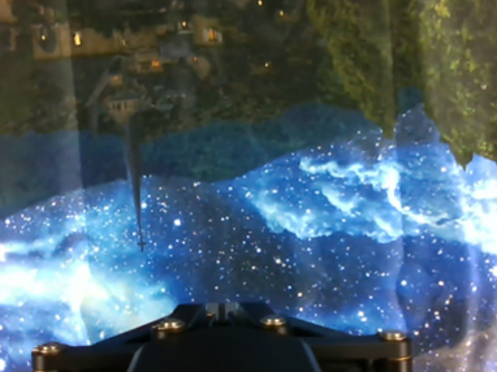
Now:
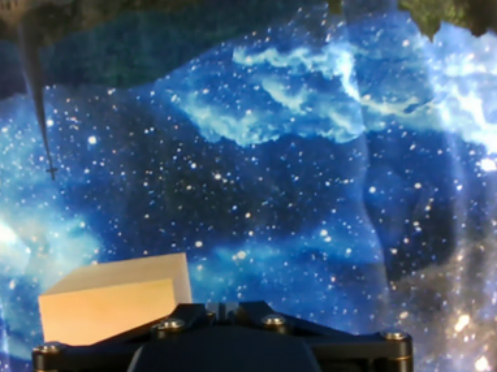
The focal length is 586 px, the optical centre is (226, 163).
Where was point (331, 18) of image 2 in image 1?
[383, 142]
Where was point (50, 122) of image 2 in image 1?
[144, 205]
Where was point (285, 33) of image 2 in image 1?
[345, 150]
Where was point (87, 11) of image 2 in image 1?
[184, 117]
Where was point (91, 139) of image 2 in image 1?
[176, 222]
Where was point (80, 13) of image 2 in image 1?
[177, 118]
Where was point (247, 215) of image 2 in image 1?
[299, 294]
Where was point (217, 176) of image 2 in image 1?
[278, 260]
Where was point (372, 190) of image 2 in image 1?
[404, 283]
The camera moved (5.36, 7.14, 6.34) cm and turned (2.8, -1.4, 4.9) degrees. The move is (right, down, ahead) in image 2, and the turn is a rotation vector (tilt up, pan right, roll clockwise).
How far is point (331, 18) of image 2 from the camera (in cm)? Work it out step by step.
Same point in image 1: (383, 142)
Lens distortion: small
Corrected for the turn = (383, 142) rotated by (-2.8, 1.4, -4.9) degrees = (397, 157)
Shift in y = 157 - 18 = 139 px
Pixels from centre = 157 - 163 = -6 px
Depth = (focal length * move down - pixels from centre * move ahead) / shift = (586 * 7.14 - (-6) * 6.34) / 139 = (4184.04 - (-38.04)) / 139 = 4222.08 / 139 = 30.4 cm
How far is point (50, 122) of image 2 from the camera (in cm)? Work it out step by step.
Same point in image 1: (144, 205)
Lens distortion: small
Corrected for the turn = (144, 205) rotated by (-2.8, 1.4, -4.9) degrees = (163, 240)
Shift in y = 240 - 122 = 118 px
Pixels from centre = 240 - 163 = 77 px
Depth = (focal length * move down - pixels from centre * move ahead) / shift = (586 * 7.14 - 77 * 6.34) / 118 = (4184.04 - 488.18) / 118 = 3695.86 / 118 = 31.3 cm
